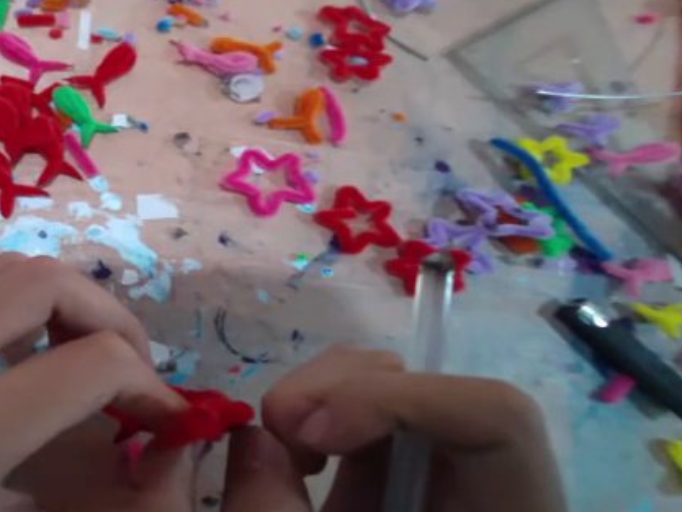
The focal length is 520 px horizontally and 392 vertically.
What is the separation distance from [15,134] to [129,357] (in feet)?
0.460

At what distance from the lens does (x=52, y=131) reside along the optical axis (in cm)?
19.2

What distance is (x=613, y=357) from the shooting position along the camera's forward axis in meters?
0.353

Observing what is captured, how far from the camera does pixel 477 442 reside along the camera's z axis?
5.36 inches

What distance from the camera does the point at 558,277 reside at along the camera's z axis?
349 mm

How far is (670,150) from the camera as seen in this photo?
0.389 meters

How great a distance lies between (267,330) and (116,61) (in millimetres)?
176

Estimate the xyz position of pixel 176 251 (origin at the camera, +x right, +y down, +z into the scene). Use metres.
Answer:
(-0.065, 0.001, 0.232)

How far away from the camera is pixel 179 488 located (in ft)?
0.417

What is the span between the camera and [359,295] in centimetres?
28.4

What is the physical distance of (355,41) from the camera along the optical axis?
0.299m

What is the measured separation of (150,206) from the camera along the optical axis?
8.90 inches

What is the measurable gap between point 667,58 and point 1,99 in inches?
16.71

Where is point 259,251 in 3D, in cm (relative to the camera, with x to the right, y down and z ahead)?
(-3.3, -0.1, 25.7)

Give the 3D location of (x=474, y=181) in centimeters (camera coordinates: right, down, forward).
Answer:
(6.5, -5.3, 33.6)
